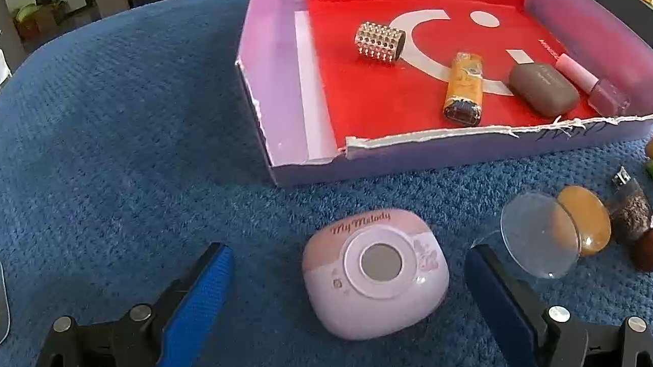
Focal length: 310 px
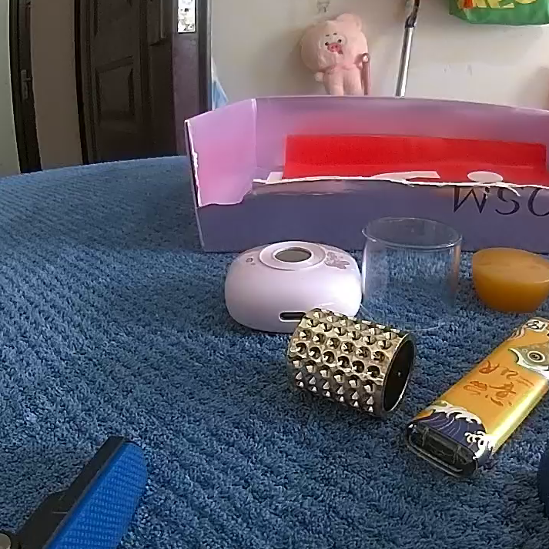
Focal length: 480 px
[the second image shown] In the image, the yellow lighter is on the right.
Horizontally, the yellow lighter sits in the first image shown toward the right.
